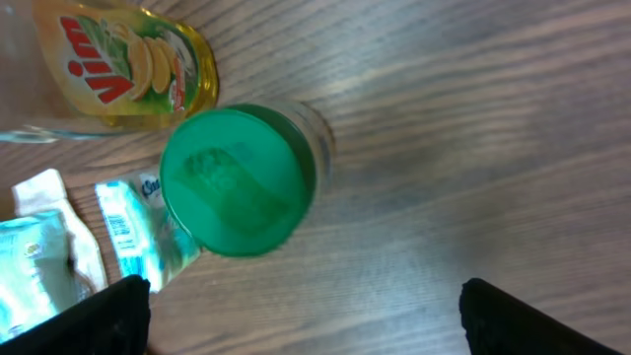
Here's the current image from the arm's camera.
Which object is more distant from the gripper's fingertips, the beige packet or the snack bag at (156, 249)? beige packet
What's the horizontal direction, as seen in this image, that the green-lidded jar should be moved to line up with the gripper? right
Is the gripper's fingertip position past the green-lidded jar after moving 0.024 m forward? no
The snack bag at (156, 249) stays where it is. Does the green-lidded jar need to move up or down in the image to get there? down
